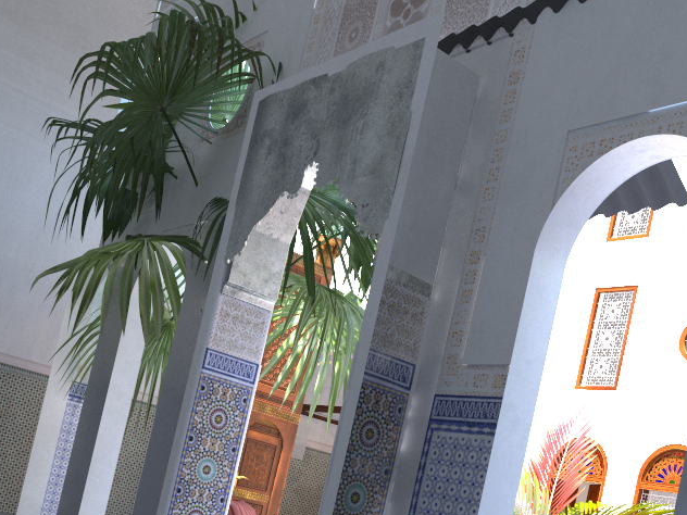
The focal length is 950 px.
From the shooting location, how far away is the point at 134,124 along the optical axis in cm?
515

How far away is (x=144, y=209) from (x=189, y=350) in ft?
4.70

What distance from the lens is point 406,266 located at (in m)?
3.46

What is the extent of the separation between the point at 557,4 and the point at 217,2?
2911 mm

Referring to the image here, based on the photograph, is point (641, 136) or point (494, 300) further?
point (494, 300)

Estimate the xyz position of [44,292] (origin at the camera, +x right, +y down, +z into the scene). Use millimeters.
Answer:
(-2759, 324, 8888)

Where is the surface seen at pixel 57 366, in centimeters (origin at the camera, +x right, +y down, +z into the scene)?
(-181, 68, 600)

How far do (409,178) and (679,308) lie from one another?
18.0ft

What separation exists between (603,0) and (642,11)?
0.19 m

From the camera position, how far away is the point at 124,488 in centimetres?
913

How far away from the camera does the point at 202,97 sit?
5.71 m

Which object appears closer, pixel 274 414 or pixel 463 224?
pixel 463 224

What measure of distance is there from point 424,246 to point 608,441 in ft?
17.8

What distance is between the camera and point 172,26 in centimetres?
462

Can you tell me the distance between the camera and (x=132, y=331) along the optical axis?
5302mm

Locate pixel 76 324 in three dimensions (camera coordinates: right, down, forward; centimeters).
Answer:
(-131, 32, 472)

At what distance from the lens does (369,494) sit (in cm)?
327

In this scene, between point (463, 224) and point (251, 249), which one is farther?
point (251, 249)

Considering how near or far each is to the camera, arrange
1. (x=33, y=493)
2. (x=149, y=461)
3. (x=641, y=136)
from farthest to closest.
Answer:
1. (x=33, y=493)
2. (x=149, y=461)
3. (x=641, y=136)

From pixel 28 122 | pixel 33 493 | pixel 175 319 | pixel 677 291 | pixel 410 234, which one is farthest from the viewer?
pixel 28 122

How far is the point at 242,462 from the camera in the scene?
6.70m

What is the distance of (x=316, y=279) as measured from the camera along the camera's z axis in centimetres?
725

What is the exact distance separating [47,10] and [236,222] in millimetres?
5772
